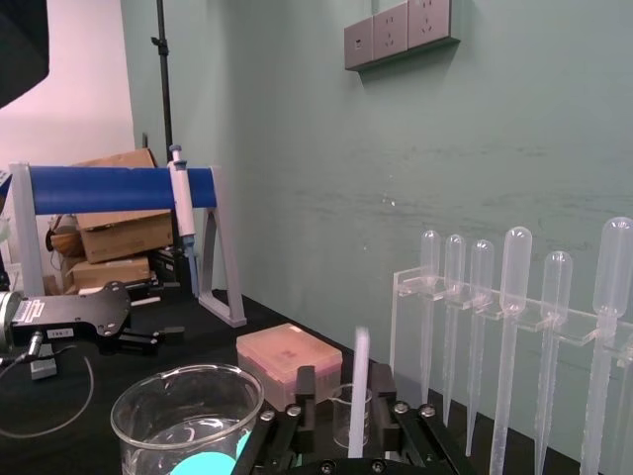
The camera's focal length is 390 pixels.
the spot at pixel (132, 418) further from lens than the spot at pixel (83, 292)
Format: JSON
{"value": false}

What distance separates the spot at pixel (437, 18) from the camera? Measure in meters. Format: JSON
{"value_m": 0.65}

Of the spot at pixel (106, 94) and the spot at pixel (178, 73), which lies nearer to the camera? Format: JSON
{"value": "spot at pixel (178, 73)"}

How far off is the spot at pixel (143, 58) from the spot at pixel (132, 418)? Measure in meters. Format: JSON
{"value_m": 2.26}

